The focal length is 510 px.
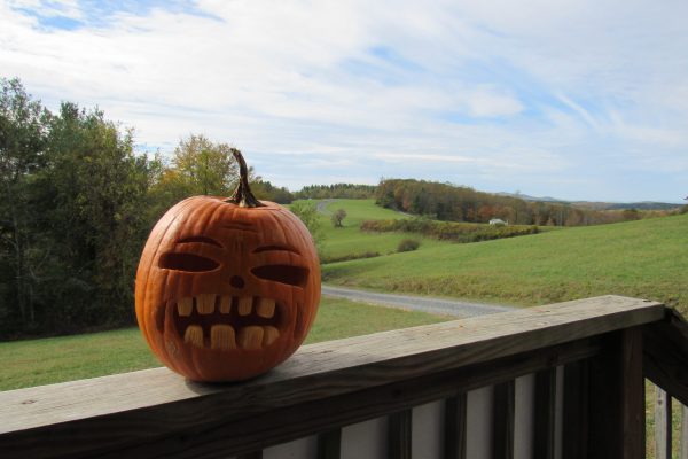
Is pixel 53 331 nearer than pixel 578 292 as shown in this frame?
No

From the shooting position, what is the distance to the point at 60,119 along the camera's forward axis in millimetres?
18516

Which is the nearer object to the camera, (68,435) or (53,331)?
(68,435)

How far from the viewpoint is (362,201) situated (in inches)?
1983

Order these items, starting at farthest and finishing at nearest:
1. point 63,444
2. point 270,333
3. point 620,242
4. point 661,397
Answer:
point 620,242, point 661,397, point 270,333, point 63,444

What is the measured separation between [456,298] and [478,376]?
649 inches

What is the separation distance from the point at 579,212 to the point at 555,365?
39.7m

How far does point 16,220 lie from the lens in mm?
16828

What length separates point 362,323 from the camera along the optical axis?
12172 mm

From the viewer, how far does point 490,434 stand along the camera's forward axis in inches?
52.9

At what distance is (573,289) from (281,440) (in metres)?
16.0

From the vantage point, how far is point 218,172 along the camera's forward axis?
7176 millimetres

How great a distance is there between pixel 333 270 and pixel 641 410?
2667 centimetres

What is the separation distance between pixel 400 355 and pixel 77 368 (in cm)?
848

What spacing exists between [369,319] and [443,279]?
299 inches

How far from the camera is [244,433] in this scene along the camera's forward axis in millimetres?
859

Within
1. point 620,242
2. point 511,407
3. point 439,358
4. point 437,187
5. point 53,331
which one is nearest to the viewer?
point 439,358

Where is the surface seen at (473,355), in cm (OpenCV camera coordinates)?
(29, 29, 117)

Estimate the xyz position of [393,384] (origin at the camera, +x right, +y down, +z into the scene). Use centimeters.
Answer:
(10, 33, 108)

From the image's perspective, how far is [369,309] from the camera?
15461 millimetres

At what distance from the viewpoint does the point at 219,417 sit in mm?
818

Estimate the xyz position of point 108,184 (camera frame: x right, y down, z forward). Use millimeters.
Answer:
(-7965, -1531, 17359)

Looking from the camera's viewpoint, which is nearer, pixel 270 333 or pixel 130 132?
pixel 270 333
